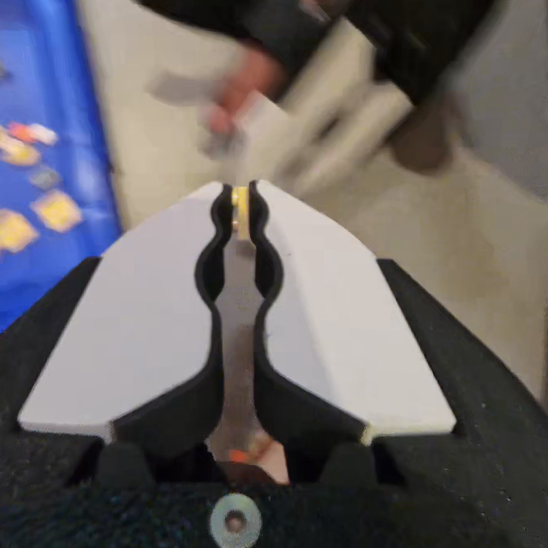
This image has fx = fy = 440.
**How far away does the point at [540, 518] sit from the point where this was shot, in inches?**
About 2.4 inches

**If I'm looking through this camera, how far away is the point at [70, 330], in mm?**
About 76 millimeters

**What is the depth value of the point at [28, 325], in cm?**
About 7.7 centimeters

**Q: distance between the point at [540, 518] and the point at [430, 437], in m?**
About 0.014 meters

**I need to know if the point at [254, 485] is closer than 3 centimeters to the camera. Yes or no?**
No

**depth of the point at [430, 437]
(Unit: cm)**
About 6.7 centimeters

